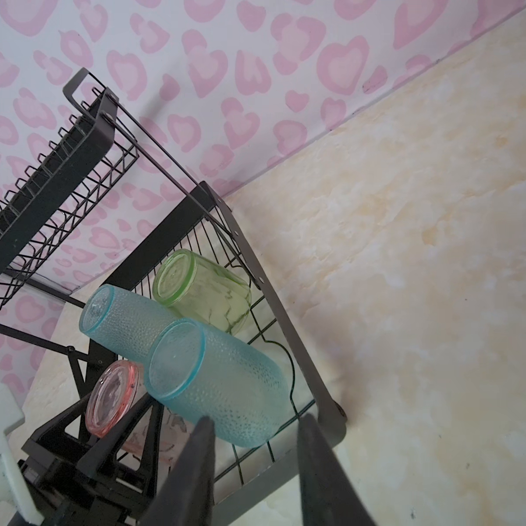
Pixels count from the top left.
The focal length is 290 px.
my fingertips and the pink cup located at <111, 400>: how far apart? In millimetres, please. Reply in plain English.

229 millimeters away.

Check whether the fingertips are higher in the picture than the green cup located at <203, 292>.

No.

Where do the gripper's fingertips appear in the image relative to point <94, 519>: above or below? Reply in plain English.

In the image, the gripper's fingertips are above point <94, 519>.

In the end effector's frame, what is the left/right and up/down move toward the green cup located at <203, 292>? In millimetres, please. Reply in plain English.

Shift 53 millimeters left and 73 millimeters down.

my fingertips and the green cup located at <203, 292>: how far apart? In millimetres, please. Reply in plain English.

219 millimeters away.

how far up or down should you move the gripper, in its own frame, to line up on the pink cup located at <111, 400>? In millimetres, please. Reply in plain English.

Go 138 millimeters down.

